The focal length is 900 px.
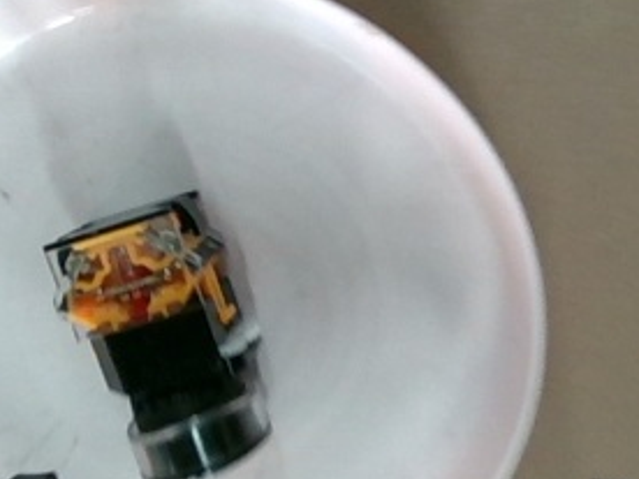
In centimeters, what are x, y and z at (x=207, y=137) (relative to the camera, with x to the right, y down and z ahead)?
(-2.8, -2.6, 22.9)

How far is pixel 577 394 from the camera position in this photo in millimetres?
244

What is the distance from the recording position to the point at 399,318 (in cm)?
23.7

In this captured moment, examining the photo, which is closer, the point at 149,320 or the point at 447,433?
the point at 149,320

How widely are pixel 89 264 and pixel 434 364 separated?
9.1cm

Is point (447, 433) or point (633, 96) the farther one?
point (447, 433)

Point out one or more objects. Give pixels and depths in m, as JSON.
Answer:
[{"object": "plate", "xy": [457, 200], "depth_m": 0.224}, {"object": "switch", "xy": [160, 336], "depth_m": 0.218}]

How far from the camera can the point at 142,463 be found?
0.748ft

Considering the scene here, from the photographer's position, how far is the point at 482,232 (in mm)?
224

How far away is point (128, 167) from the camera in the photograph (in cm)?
23.4

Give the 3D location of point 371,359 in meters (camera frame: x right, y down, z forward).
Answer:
(0.014, 0.032, 0.242)

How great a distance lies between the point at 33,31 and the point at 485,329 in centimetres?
13.5

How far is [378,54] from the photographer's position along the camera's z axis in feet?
0.695

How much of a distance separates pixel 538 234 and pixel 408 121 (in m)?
0.047

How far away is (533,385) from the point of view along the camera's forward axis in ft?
0.744

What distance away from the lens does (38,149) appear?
0.234m
